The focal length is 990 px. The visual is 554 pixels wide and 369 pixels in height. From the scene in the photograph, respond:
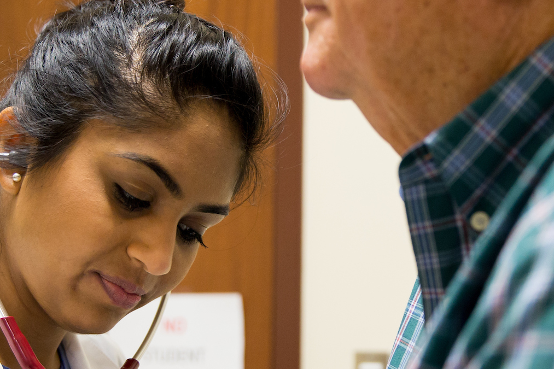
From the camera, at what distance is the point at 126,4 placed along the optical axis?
130cm

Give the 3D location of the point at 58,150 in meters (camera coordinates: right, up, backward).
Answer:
(-0.26, 0.04, -1.20)

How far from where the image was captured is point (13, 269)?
1253 mm

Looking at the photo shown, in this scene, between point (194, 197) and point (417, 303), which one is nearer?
point (417, 303)

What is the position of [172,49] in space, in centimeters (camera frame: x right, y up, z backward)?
(-13, 16, -122)

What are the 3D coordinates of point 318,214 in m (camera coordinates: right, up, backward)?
(0.08, -0.06, -1.89)

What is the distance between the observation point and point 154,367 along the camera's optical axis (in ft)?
6.56

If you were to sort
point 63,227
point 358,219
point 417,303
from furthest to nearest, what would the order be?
1. point 358,219
2. point 63,227
3. point 417,303

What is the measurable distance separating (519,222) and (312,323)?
1369mm

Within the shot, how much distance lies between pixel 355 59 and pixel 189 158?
515 mm

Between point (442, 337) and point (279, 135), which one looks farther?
point (279, 135)

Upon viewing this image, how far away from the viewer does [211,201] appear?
4.01 feet

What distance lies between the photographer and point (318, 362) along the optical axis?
1.85 m

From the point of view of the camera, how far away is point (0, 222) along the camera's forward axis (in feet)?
4.18

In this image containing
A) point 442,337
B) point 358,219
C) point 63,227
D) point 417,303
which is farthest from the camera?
point 358,219

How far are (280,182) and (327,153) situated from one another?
0.36ft

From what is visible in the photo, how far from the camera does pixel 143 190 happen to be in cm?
117

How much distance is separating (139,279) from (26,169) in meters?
0.19

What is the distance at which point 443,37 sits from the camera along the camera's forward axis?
0.65 m

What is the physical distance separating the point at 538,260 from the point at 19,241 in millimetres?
885

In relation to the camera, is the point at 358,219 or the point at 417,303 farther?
the point at 358,219

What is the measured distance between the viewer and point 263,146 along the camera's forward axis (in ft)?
4.54

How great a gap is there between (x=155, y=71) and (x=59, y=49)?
15cm
